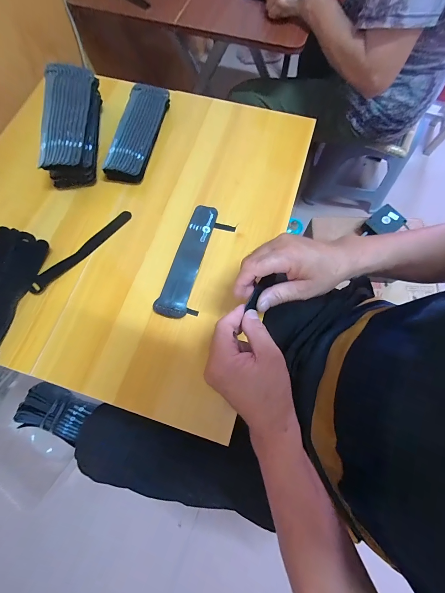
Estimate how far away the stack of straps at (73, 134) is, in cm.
45.7
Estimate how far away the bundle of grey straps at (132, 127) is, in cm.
48.0
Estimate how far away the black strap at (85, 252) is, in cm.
42.8
